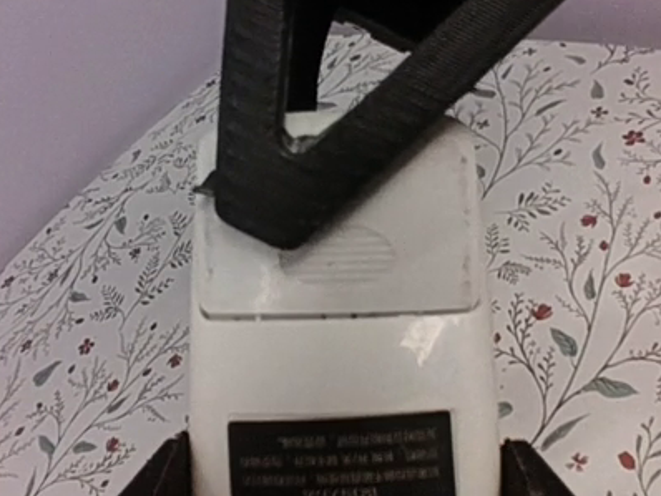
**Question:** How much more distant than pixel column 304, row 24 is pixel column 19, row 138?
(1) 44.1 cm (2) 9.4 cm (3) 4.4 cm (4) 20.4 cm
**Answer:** 1

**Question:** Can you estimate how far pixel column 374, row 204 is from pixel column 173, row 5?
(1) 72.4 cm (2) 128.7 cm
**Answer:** 1

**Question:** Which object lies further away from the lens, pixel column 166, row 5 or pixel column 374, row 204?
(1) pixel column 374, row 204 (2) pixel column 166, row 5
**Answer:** 2

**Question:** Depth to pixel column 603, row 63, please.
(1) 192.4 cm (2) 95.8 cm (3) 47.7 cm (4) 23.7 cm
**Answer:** 3

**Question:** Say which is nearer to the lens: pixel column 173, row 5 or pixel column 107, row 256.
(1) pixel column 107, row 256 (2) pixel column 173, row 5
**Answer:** 1

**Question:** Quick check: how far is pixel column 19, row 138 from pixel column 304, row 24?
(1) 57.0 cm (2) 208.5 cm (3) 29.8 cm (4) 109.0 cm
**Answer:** 1

